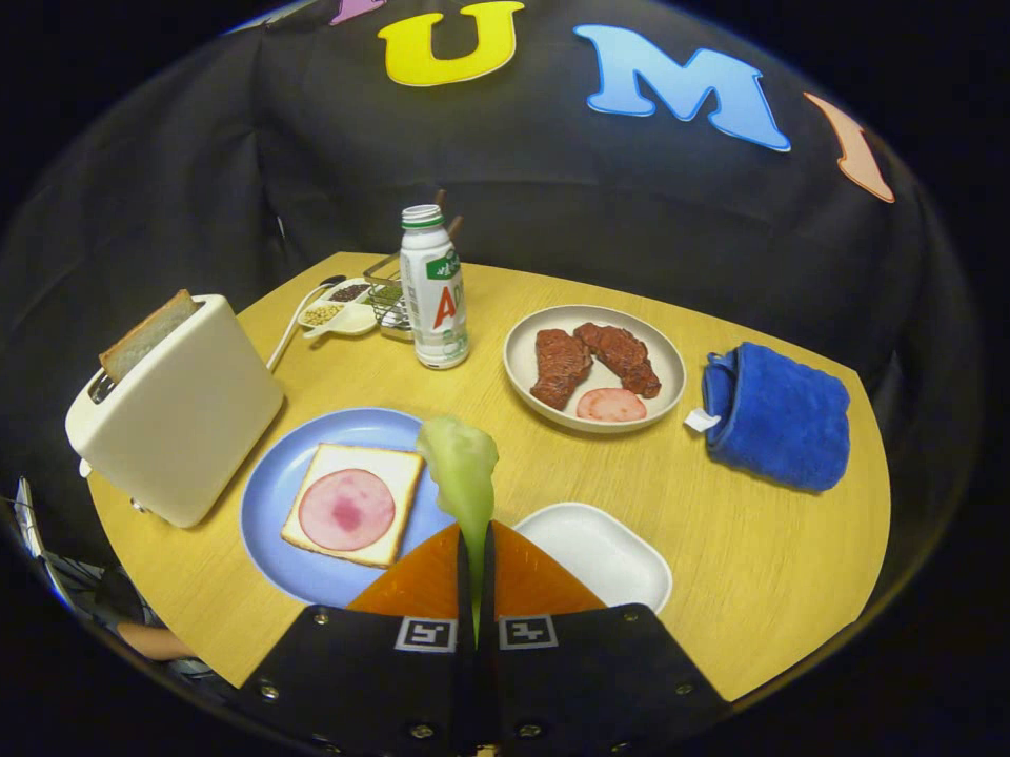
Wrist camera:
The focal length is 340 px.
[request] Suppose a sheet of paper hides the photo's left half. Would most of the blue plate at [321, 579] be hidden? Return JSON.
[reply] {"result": "yes"}
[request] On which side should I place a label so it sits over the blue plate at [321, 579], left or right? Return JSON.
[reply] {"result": "left"}
